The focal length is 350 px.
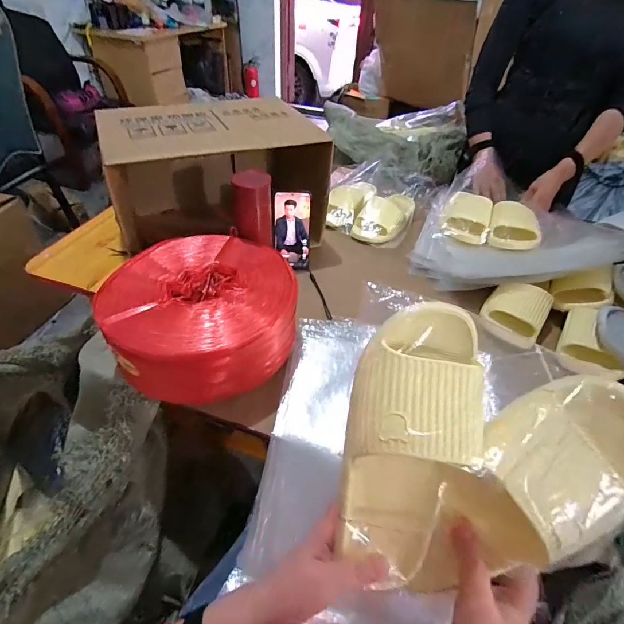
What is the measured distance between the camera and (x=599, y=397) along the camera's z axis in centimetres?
27.4

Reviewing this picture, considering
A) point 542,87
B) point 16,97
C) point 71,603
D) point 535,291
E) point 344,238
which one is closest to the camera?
point 71,603

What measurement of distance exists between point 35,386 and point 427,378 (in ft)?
2.887

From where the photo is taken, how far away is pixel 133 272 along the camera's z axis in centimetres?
54.9

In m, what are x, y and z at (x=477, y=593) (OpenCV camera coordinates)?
(0.138, 0.235, 0.295)

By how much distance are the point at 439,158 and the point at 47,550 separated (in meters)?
1.305

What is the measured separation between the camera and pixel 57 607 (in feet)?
1.626

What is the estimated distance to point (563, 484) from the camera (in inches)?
10.20

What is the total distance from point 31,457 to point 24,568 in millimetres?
384

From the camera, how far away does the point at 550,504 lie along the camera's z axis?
25.6 centimetres

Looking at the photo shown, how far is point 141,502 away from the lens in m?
0.551

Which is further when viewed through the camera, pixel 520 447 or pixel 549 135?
pixel 549 135

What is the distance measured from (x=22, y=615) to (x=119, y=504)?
0.156 metres

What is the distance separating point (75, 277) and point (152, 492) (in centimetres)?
52.1

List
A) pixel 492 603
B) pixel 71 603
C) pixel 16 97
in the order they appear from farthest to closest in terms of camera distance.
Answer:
pixel 16 97 → pixel 71 603 → pixel 492 603

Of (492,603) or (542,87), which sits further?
(542,87)

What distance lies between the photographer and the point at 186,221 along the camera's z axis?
0.922 metres

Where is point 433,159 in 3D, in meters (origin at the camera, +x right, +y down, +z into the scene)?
(0.393, -0.493, 1.140)

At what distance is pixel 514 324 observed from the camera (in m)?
0.680

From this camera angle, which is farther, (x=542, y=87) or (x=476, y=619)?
(x=542, y=87)

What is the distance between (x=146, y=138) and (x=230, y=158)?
308 millimetres

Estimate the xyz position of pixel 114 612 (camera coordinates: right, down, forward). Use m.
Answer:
(-0.290, 0.440, 0.518)

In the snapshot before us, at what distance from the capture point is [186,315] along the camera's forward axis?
504mm
